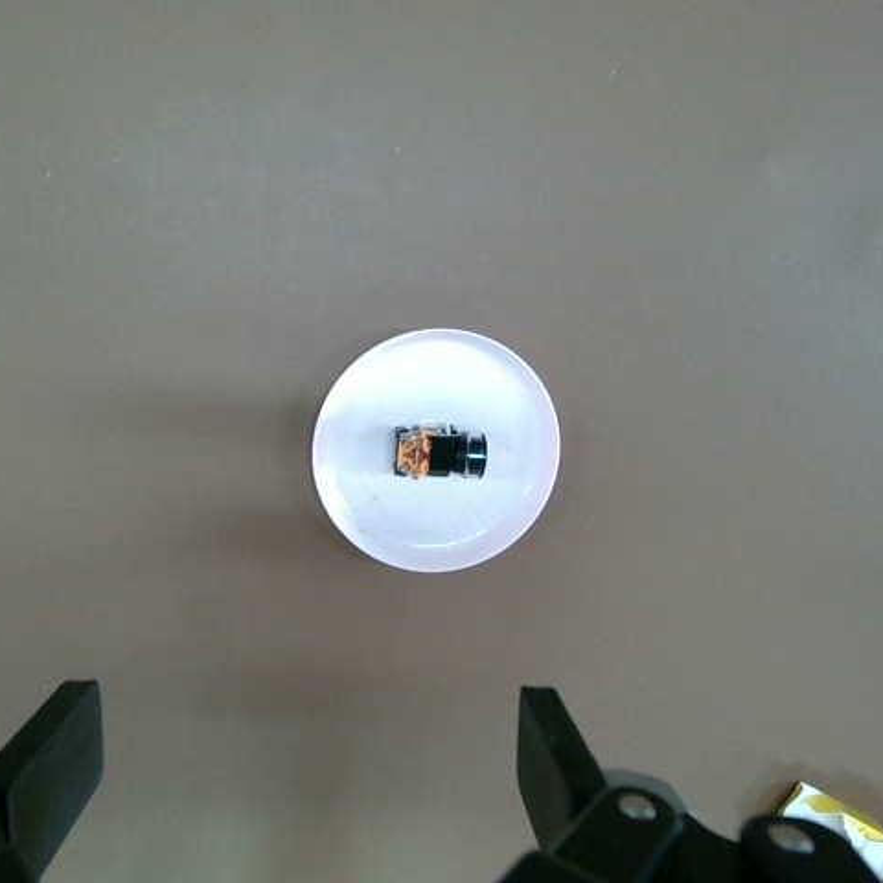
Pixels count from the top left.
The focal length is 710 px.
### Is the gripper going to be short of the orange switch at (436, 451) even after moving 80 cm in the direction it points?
no

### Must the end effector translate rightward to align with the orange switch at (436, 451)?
yes

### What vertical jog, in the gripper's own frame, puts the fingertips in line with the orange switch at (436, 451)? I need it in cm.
1.3 cm up

